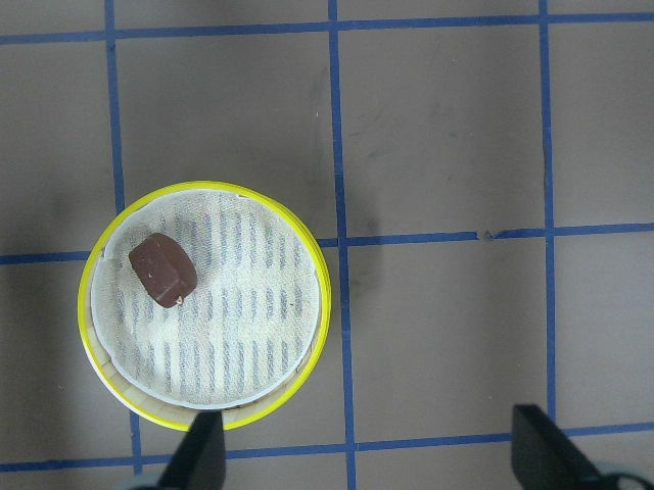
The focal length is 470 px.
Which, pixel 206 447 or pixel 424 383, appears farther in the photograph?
pixel 424 383

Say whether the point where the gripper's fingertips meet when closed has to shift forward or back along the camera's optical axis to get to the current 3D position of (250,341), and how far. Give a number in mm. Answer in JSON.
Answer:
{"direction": "forward", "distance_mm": 294}

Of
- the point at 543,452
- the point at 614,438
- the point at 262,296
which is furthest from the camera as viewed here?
the point at 614,438

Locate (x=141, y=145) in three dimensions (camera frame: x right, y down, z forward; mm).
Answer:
(-211, -106, 519)

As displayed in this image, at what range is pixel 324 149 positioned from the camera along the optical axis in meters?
0.527

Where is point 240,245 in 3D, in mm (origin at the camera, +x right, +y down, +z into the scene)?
(-88, 3, 449)

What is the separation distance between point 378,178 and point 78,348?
38.9 centimetres

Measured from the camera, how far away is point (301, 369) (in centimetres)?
44.3

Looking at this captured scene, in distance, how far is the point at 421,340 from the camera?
1.785 feet

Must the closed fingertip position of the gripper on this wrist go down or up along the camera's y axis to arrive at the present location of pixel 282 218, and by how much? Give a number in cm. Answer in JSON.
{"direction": "up", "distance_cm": 8.1}

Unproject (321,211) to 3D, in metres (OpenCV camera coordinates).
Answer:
(-0.013, -0.034, 0.531)

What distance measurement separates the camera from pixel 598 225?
0.543 m

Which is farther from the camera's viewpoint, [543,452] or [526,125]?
[526,125]

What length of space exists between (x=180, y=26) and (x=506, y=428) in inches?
23.12

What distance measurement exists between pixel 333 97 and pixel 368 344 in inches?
11.10

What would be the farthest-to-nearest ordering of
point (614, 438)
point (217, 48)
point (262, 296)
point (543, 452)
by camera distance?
point (614, 438), point (217, 48), point (262, 296), point (543, 452)

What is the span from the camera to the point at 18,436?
533 millimetres

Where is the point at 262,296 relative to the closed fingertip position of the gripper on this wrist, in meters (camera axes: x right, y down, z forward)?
(-0.079, -0.008, 0.292)

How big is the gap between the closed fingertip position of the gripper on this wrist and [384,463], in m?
0.443

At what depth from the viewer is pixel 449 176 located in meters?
0.534

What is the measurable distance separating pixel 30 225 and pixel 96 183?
87 millimetres

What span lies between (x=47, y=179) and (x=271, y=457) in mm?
402

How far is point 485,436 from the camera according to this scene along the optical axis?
0.554 metres

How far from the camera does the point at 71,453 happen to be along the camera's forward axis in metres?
0.537

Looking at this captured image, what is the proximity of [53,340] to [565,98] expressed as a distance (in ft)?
2.095

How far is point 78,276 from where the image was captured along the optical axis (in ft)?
1.725

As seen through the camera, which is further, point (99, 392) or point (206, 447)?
point (99, 392)
